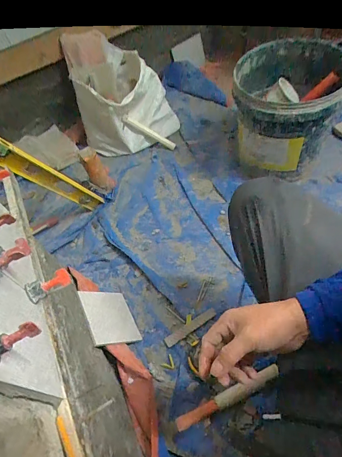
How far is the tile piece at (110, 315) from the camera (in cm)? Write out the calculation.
Edges: (77, 291), (142, 339)
Real span ≈ 20.5 cm
Span in the image = √((142 − 77)² + (339 − 291)²) = 81 px
Focal length ≈ 310 px
Distance = focal length × real span / span in the image = 310 × 20.5 / 81 = 78.5 cm
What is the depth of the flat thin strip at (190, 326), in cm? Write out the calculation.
Edges: (165, 345), (214, 310)
Real span ≈ 15.6 cm
Span in the image = √((214 − 165)² + (345 − 310)²) = 60 px
Distance = focal length × real span / span in the image = 310 × 15.6 / 60 = 80.6 cm
